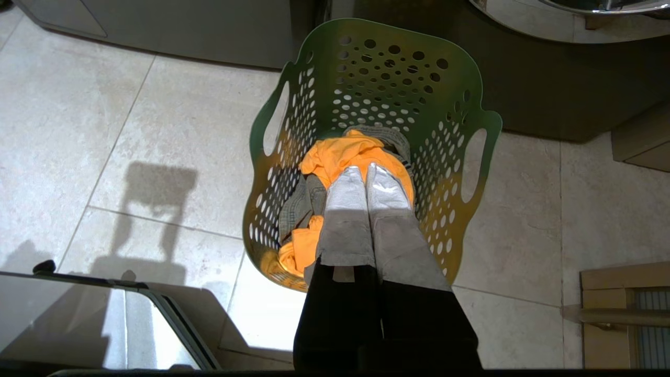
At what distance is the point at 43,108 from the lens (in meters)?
0.787

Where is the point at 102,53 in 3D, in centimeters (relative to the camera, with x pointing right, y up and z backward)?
(-58.9, 32.8, -84.7)

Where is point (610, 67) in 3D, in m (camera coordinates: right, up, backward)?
(0.496, 0.209, -0.609)

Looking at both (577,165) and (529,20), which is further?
(577,165)

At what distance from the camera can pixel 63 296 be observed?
419 mm

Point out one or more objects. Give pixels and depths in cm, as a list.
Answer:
- orange garment [350,154]: 64.0 cm

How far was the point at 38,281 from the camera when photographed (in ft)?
1.386

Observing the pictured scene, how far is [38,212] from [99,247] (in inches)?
6.18

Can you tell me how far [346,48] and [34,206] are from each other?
0.728 meters

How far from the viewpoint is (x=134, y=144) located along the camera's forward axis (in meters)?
0.774

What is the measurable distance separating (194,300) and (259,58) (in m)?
0.560

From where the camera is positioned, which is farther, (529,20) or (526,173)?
(526,173)

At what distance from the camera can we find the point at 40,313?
1.349 ft

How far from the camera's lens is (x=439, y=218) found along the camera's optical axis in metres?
0.526

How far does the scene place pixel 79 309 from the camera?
1.365 feet

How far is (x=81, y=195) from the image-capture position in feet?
2.383

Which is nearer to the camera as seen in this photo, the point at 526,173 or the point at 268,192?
the point at 268,192

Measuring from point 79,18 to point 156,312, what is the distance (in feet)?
2.410
